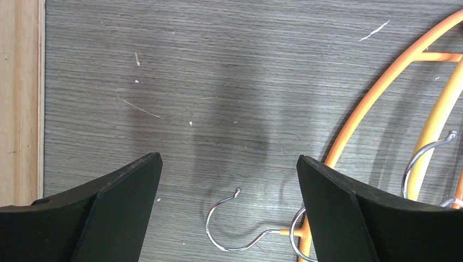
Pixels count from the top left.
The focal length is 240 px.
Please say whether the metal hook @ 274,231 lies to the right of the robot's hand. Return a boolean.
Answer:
True
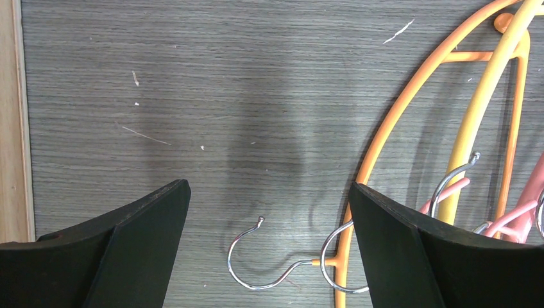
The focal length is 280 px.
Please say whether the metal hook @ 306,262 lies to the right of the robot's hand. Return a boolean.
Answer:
True
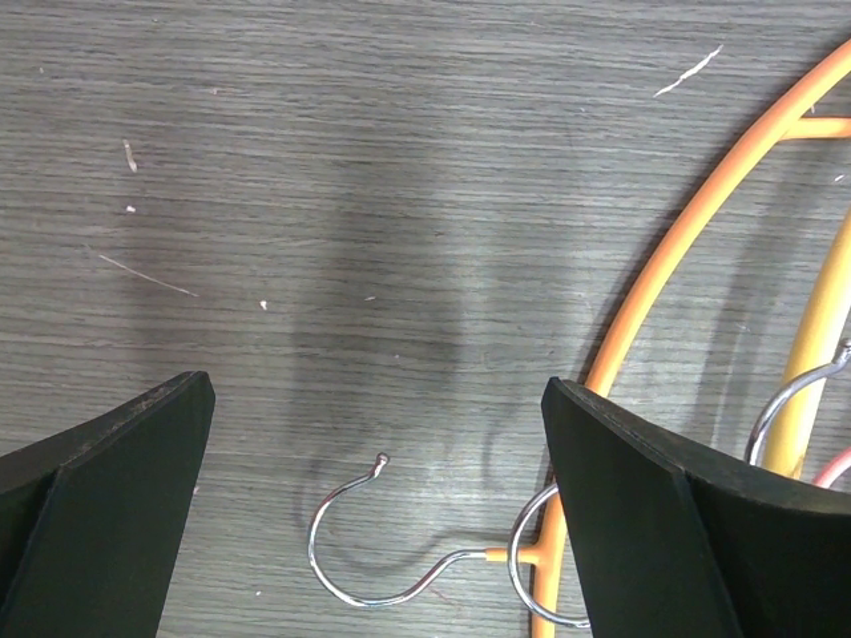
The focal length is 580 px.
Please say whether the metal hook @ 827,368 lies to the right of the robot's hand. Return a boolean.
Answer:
True
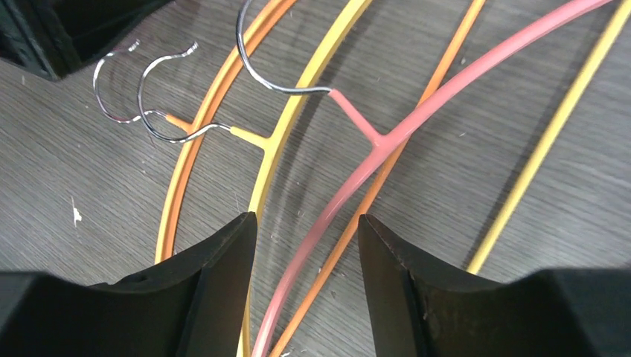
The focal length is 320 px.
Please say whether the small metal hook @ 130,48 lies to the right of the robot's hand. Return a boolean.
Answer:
False
